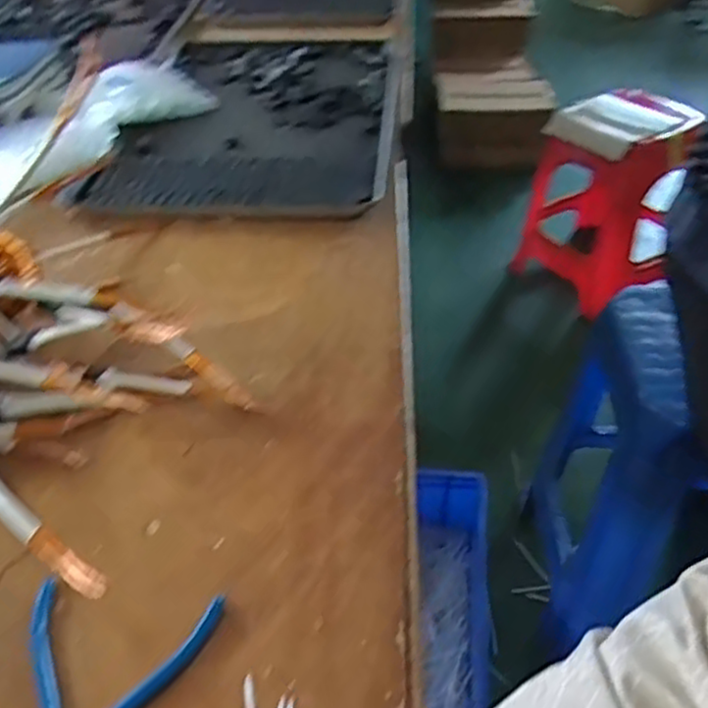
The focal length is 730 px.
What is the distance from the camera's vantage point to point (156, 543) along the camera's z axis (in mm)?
539

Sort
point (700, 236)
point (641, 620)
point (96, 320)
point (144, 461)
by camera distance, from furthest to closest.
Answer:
point (700, 236) → point (96, 320) → point (144, 461) → point (641, 620)

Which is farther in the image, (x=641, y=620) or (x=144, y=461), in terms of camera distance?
(x=144, y=461)

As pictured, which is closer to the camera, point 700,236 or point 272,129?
point 700,236

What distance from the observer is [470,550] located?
1.296 meters

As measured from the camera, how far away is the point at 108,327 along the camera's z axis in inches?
25.62

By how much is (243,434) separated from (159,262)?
0.967 ft

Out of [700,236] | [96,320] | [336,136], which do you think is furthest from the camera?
[336,136]

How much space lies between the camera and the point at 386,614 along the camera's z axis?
491 mm

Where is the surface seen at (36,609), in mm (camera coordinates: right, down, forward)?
(-214, 172, 491)

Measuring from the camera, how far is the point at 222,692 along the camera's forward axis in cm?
45.7

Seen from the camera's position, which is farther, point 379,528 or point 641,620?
point 379,528

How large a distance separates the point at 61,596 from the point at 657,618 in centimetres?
38.1

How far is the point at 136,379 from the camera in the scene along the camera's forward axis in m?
0.664

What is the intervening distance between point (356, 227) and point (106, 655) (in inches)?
20.38

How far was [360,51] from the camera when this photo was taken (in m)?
1.248

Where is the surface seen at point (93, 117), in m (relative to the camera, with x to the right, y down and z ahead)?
(-0.358, -0.325, 1.002)

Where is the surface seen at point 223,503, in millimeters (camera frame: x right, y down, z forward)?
(-101, 115, 562)

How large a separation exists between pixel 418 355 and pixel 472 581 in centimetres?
65.5

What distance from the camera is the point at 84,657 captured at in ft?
1.549

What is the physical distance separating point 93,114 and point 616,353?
783 mm

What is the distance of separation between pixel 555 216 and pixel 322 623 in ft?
5.959

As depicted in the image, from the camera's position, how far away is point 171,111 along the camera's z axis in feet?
3.569
